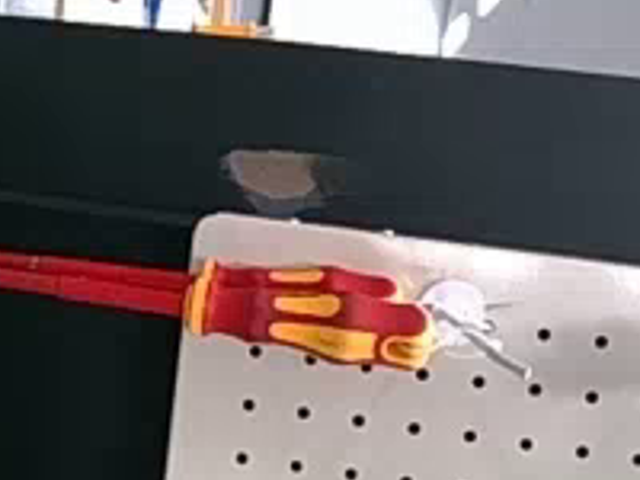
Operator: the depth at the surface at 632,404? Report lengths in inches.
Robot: I'd estimate 14.5 in.
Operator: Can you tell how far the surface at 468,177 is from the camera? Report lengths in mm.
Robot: 405 mm from the camera.
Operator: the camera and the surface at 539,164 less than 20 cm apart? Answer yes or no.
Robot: No
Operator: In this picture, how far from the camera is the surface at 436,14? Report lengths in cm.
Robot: Close to 516.9 cm.
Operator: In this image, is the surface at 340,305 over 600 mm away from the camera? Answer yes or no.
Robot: No
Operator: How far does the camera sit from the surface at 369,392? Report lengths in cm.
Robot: That's 36.3 cm.
